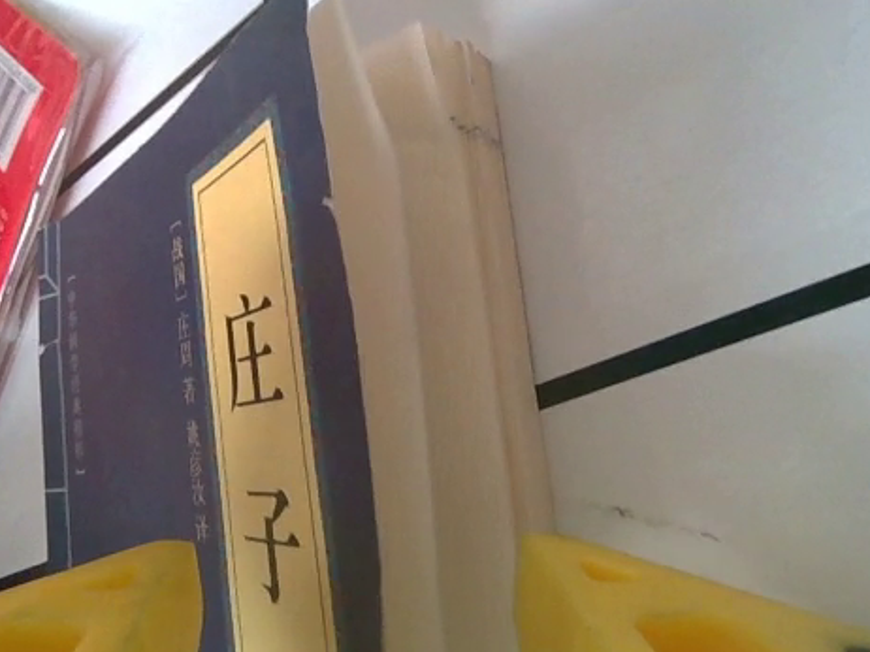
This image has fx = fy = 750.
To set a sponge in the opposite half of the image from the book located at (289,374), should the robot put it in the right or left half?
right
Would turning the camera right reduce the error in centring the book?
no
